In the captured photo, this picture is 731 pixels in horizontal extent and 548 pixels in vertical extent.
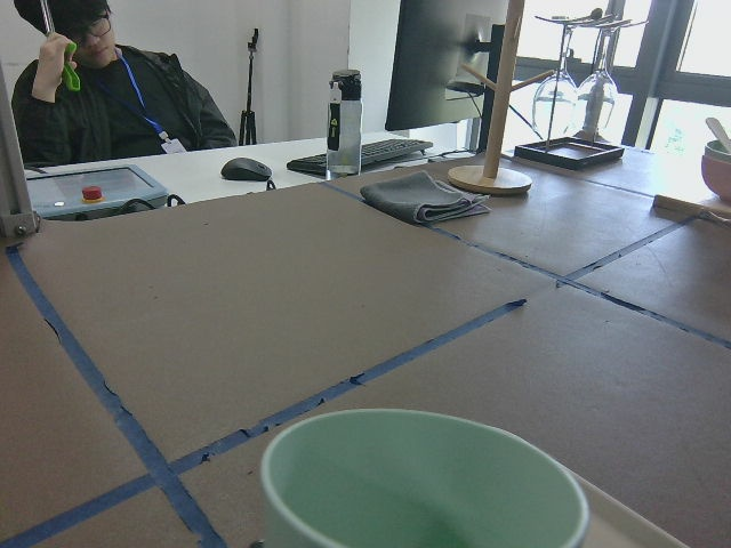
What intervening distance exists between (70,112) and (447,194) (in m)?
1.101

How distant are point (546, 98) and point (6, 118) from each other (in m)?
0.888

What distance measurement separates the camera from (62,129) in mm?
1299

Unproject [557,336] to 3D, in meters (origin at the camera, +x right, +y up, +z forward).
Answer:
(0.150, -0.046, 0.414)

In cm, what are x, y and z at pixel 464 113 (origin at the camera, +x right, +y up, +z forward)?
(22.1, 36.9, 119.7)

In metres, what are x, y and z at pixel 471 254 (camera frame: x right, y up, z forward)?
(0.111, 0.024, 0.562)

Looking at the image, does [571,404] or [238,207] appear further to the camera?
[238,207]

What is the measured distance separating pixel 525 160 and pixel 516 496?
932 millimetres

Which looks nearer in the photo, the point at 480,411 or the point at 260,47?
the point at 480,411

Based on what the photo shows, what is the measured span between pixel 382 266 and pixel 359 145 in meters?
0.577

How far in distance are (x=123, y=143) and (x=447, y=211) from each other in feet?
3.615

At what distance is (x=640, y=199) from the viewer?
2.620 feet

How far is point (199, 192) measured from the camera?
1.032 metres

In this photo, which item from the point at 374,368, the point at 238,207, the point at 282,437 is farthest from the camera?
the point at 238,207

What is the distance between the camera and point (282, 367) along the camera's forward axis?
14.14 inches

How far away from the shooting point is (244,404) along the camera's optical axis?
321 mm

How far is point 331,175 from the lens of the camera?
105.9cm

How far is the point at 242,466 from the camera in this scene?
0.277 meters

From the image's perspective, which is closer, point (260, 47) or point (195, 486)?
point (195, 486)

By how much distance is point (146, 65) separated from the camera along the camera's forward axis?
1503 millimetres

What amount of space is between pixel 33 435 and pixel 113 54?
4.660 ft

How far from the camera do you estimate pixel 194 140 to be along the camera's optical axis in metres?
1.562

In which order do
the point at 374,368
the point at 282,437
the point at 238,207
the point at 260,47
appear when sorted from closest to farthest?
the point at 282,437, the point at 374,368, the point at 238,207, the point at 260,47
